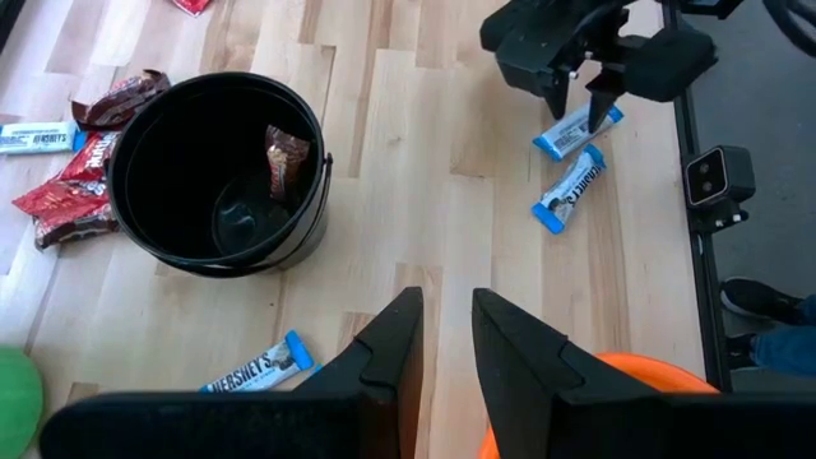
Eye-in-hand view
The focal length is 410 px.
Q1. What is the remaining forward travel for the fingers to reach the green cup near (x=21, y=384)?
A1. 16 centimeters

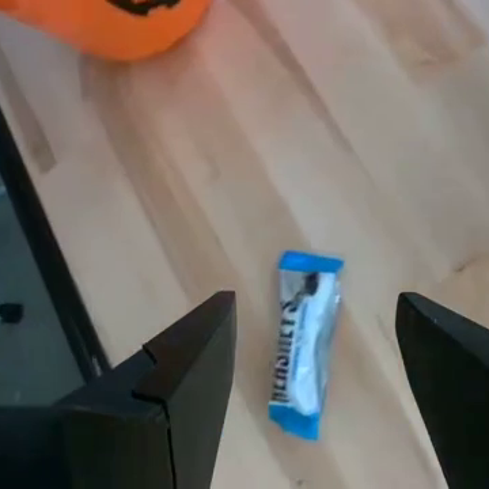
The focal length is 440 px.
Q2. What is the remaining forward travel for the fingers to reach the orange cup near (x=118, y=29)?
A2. 15 centimeters

